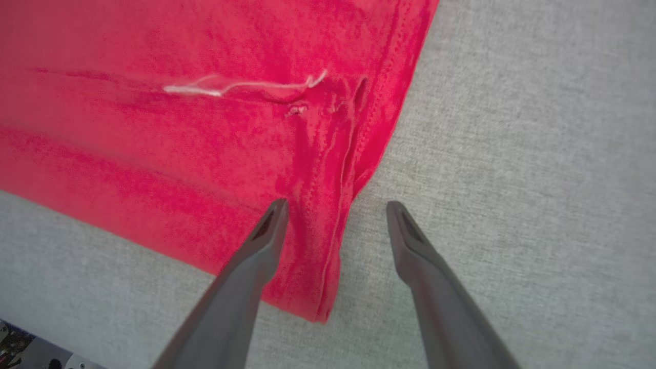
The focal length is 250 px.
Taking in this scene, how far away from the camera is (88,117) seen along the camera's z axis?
0.394ft

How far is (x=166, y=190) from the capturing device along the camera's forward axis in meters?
0.12

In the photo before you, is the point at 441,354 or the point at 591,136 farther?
the point at 591,136

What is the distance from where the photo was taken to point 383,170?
0.11 metres

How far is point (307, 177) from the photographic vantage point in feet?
0.36

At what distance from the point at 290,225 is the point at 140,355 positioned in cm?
11.1

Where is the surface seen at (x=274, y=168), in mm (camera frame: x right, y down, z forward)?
(-23, -7, 113)

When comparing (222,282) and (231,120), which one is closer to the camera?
(222,282)

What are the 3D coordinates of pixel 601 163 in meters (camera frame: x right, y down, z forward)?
(0.123, -0.009, 0.107)

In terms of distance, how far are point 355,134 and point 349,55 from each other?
0.118 ft

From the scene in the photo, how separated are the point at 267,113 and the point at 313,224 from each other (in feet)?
0.18

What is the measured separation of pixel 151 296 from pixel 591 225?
21.0 centimetres

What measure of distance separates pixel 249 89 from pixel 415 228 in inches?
3.60

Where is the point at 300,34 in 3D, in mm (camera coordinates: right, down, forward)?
(-12, -68, 113)

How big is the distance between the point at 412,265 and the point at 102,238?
149 mm

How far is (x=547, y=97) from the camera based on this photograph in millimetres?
109

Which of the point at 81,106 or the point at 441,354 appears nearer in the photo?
the point at 441,354

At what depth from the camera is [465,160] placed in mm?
110

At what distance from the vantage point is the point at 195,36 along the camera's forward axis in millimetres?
117

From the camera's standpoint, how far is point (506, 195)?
0.357 feet

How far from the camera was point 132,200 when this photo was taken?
0.396 feet
